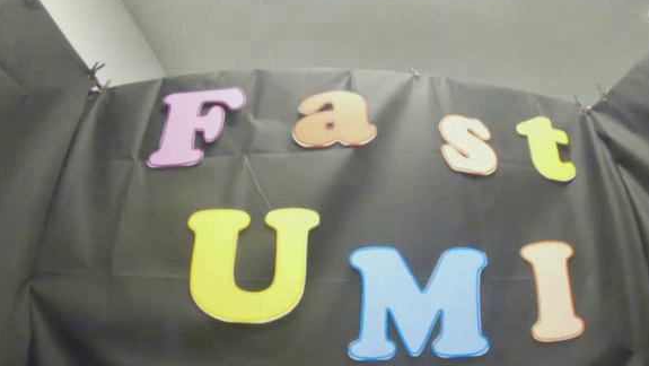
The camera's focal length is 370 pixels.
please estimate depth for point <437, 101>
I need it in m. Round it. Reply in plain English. Estimated at 1.20 m.
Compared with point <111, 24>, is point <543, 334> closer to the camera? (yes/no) Yes.
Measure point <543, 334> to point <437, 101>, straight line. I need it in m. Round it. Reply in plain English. I get 0.91 m.
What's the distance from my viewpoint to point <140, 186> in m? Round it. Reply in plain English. Looks like 1.03 m.
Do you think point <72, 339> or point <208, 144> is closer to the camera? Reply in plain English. Should be point <72, 339>.
